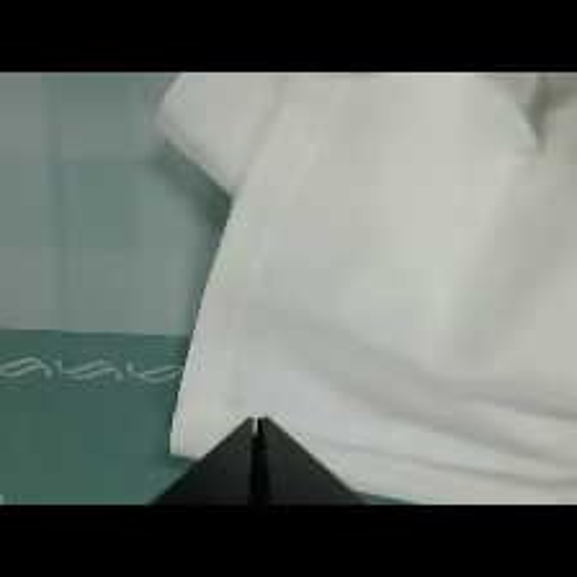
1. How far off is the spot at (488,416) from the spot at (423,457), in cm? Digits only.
3.6
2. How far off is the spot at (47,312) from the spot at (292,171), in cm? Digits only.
13.8
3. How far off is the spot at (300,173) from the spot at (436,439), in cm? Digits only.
14.2
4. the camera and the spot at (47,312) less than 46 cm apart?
yep
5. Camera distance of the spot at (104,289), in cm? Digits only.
28.7
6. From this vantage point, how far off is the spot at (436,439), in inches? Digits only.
11.2
